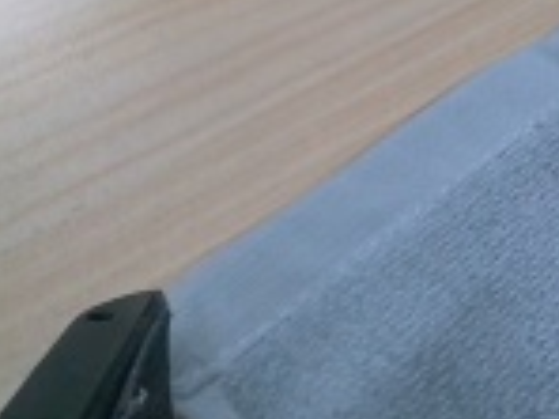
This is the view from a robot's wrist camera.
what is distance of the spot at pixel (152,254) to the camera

Roughly 138mm.

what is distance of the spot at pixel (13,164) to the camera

Roughly 146mm.

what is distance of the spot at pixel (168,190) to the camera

Roughly 146mm.

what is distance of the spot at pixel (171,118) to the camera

Roughly 156mm.

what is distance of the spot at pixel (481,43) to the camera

Roughly 179mm.

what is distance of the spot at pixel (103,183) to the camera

Roughly 146mm.

